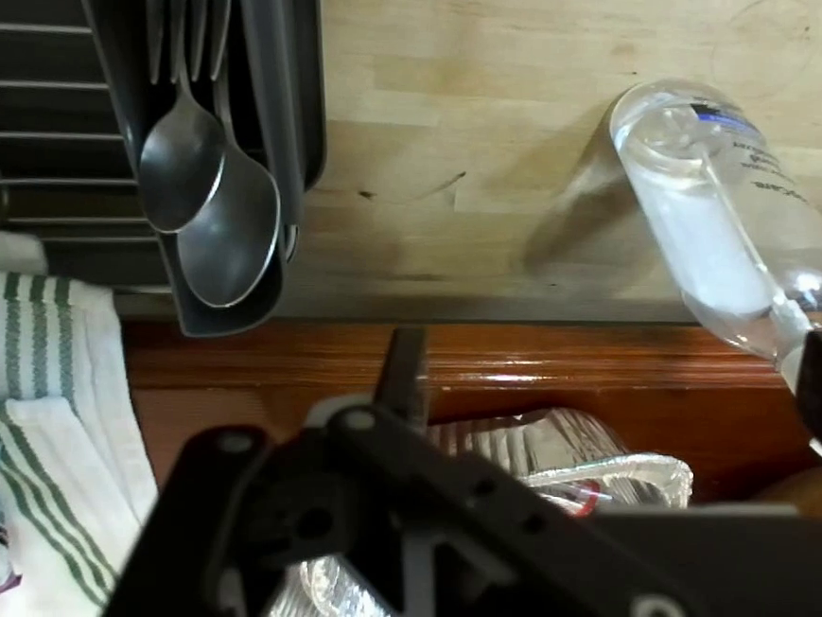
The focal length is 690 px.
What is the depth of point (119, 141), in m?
0.387
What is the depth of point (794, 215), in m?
0.356
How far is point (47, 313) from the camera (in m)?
0.349
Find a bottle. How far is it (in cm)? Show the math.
Position in the image: (765, 277)
Opposite edges: (670, 270), (794, 179)
Size in pixels = sqrt((794 - 670)^2 + (270 - 179)^2) = 154 px
Real size: about 8.1 cm
Distance = focal length * real size / size in pixels = 690 * 8.1 / 154 = 36.3 cm
